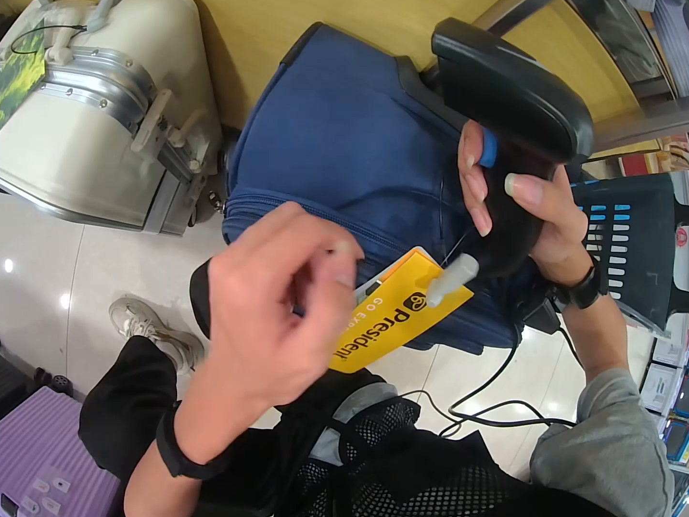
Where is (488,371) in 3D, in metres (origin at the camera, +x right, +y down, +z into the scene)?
(0.476, 0.373, 0.845)

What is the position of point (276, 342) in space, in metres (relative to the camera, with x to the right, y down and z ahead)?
(-0.031, 0.038, 0.129)

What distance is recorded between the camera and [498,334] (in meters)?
0.251

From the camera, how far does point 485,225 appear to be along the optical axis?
17.1 centimetres

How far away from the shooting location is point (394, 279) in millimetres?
203

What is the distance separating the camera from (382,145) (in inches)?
7.30

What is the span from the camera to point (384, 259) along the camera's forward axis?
0.213 m

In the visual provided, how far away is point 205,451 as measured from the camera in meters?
0.145

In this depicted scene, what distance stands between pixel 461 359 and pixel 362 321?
764 millimetres

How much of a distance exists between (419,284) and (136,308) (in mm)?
667

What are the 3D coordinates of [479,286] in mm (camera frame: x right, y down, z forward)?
(118, 24, 240)

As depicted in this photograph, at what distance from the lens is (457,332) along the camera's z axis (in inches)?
9.98

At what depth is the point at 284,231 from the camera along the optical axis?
13.9 centimetres

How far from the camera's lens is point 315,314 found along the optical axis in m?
0.129

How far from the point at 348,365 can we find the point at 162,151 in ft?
1.093
